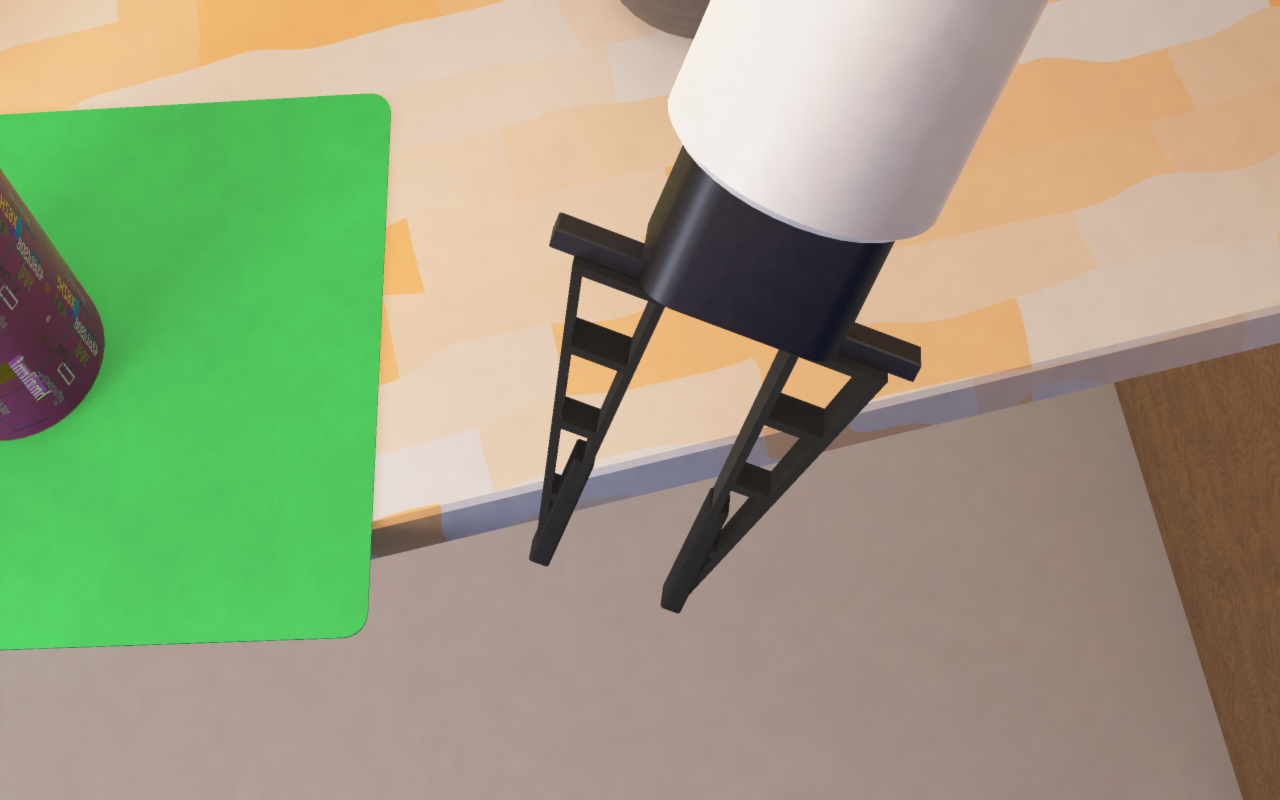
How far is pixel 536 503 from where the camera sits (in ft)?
3.039

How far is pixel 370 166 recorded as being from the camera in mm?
971

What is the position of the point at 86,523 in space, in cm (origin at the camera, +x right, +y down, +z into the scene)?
(-18.8, 4.2, 92.8)

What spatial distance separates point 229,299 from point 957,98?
38.3 centimetres

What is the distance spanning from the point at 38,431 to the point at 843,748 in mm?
944

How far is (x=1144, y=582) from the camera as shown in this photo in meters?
1.813

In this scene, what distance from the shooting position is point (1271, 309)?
91.0 cm

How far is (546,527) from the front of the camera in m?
0.750

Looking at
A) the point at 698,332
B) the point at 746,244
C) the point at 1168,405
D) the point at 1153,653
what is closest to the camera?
the point at 746,244

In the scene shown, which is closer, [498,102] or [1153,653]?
[498,102]

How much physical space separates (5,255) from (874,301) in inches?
11.30

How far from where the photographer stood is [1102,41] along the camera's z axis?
37.69 inches

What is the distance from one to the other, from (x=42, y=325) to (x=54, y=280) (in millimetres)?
15

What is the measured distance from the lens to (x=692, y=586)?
75.7 centimetres

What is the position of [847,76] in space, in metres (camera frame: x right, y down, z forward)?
(0.048, -0.075, 0.635)

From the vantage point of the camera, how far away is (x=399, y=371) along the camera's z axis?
3.078ft

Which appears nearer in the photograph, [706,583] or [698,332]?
[698,332]

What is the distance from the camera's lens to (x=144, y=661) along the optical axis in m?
1.875

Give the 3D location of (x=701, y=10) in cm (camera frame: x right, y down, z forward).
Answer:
(2.1, -13.6, 95.4)

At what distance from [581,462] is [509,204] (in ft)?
0.785

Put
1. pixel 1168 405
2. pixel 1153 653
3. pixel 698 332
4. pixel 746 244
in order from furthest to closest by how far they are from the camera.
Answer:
pixel 1153 653 → pixel 1168 405 → pixel 698 332 → pixel 746 244

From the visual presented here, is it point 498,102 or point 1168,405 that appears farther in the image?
point 1168,405

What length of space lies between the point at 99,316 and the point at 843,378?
260 mm
